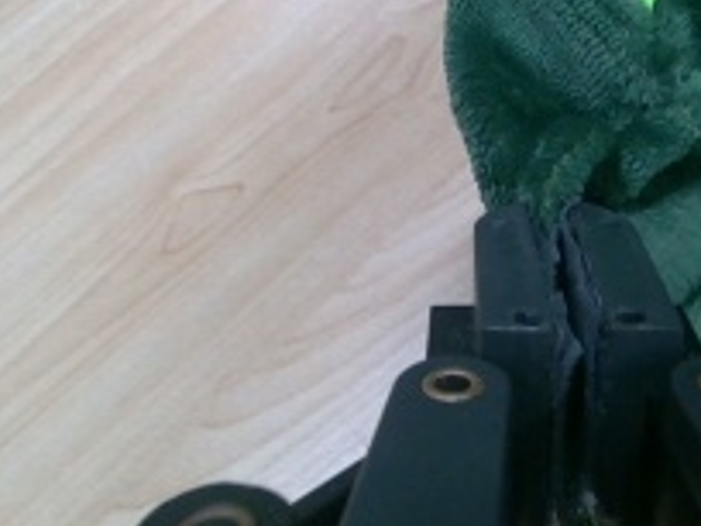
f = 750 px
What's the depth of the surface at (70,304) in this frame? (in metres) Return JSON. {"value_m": 0.242}
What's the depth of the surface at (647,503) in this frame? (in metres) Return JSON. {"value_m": 0.079}
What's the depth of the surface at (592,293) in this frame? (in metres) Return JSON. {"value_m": 0.080}
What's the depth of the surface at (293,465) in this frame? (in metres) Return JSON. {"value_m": 0.209}
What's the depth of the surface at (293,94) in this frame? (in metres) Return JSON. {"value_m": 0.253}
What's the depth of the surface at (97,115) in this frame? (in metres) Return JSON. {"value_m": 0.267}
